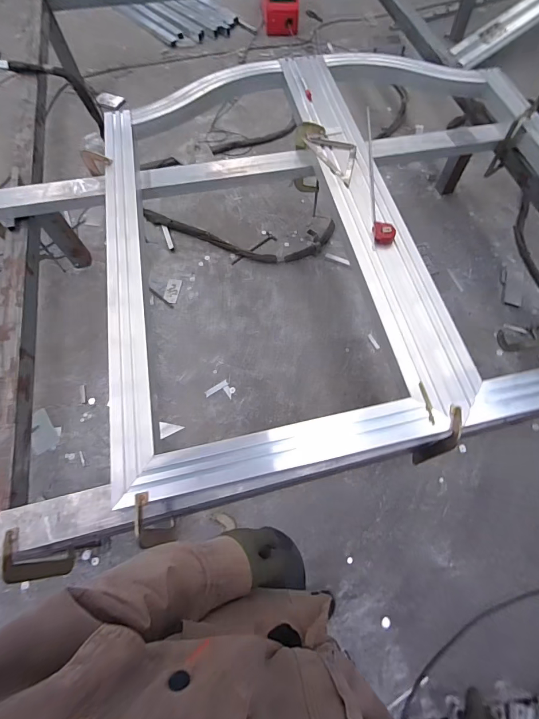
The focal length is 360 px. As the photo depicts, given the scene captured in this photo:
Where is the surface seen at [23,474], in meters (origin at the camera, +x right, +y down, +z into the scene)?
(-0.697, 0.325, 1.077)

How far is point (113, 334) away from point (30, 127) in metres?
1.294

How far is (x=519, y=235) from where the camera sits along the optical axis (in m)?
1.891

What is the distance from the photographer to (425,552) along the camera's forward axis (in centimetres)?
131.9

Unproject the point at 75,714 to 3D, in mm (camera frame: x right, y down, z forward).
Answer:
(-107, 196, 212)

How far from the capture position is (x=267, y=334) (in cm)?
169.3

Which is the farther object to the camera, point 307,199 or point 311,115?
point 307,199

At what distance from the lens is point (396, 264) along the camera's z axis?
43.20 inches

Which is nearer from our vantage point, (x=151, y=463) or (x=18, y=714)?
(x=18, y=714)

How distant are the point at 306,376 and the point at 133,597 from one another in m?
1.262

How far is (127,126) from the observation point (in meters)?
1.413

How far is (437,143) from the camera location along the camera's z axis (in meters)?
1.450

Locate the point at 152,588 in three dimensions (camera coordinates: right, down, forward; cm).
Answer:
(-13.7, 27.0, 44.1)

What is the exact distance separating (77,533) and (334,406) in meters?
1.010

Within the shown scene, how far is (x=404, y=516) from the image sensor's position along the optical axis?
136.7 centimetres

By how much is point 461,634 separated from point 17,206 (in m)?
2.183

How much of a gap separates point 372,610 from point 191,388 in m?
1.083

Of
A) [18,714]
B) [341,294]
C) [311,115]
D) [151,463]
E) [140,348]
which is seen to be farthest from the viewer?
[341,294]

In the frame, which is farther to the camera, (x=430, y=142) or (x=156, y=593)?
(x=430, y=142)

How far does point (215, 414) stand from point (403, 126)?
88.78 inches

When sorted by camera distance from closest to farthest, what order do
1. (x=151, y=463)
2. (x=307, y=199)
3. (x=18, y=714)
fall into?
(x=18, y=714)
(x=151, y=463)
(x=307, y=199)

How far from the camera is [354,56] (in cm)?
168.8

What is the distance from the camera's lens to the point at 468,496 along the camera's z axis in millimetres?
1382
